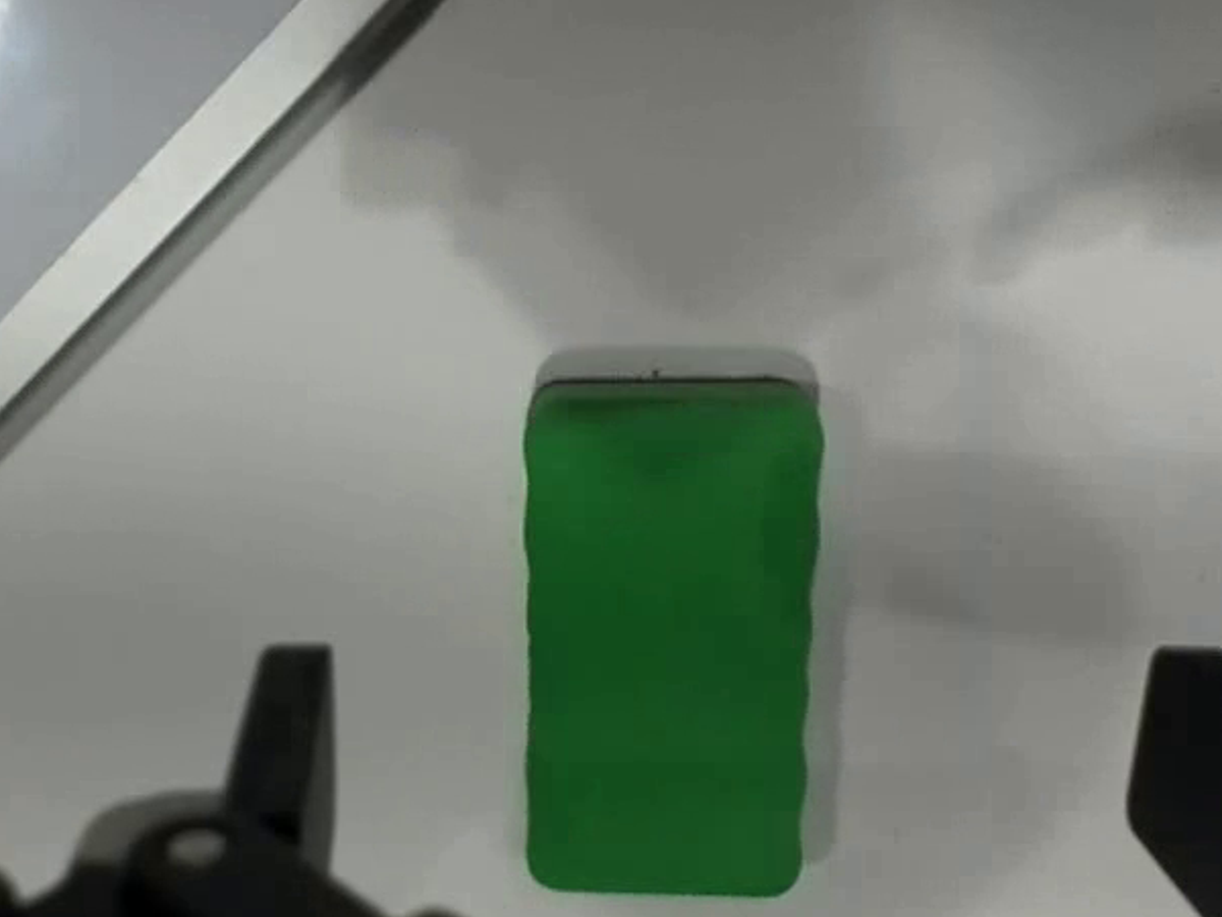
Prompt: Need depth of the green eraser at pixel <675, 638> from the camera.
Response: Along the camera's viewing axis, the green eraser at pixel <675, 638> is 28.6 centimetres out.

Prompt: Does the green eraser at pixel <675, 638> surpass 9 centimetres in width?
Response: no

